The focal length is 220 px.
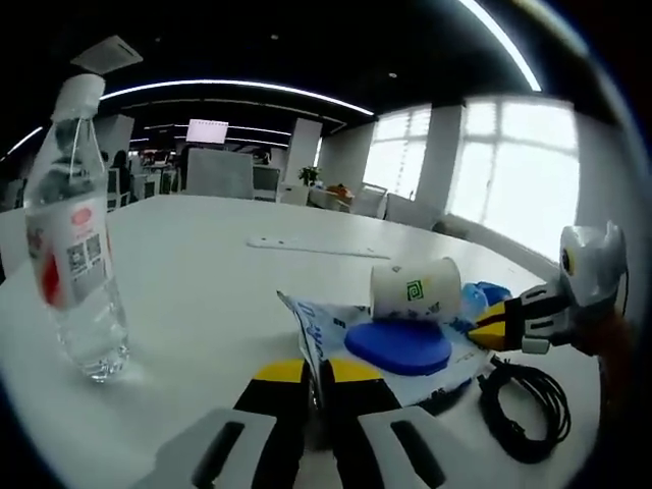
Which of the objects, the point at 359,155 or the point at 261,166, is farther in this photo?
the point at 359,155

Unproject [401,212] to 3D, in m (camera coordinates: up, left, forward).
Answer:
(0.394, -0.676, 1.700)

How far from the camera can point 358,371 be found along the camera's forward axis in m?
0.092

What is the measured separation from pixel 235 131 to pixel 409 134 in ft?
14.380

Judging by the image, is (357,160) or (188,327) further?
(357,160)

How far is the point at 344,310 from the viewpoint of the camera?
18.2 cm

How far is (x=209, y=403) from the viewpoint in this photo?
97 millimetres

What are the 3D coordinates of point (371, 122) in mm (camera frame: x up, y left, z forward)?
(3110, -1139, 4122)

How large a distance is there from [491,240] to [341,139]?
4944 mm

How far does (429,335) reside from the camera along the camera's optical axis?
17.1cm

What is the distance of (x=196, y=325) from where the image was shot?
6.18 inches

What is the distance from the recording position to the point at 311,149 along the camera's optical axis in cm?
532.0

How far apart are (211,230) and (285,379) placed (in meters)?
0.392

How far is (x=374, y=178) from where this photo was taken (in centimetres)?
403.6

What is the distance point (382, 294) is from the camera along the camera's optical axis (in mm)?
187

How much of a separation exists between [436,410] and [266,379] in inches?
5.04

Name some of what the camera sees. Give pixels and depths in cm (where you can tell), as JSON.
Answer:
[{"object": "clear plastic bag", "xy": [312, 327]}, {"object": "water bottle", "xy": [71, 224]}, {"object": "blue round lid", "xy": [399, 346], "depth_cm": 14.6}, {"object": "coiled black cable", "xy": [525, 402]}, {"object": "paper cup", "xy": [416, 290], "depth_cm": 17.9}, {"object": "white table", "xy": [204, 275], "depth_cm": 23.6}]

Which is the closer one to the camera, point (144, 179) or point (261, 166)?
point (261, 166)
